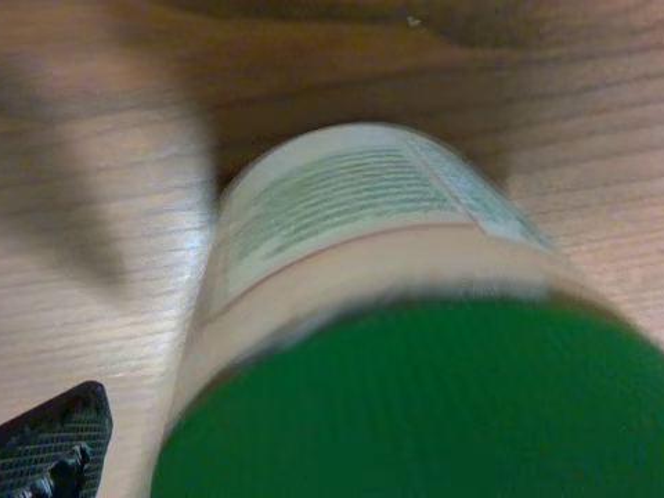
measured depth of the point at (x=222, y=188): 0.098 meters.
measured depth of the point at (x=609, y=263): 0.121 meters.
measured depth of the point at (x=619, y=54): 0.092 meters.
measured depth of the point at (x=68, y=277): 0.106 meters.
measured depth of the point at (x=562, y=166): 0.104 meters.
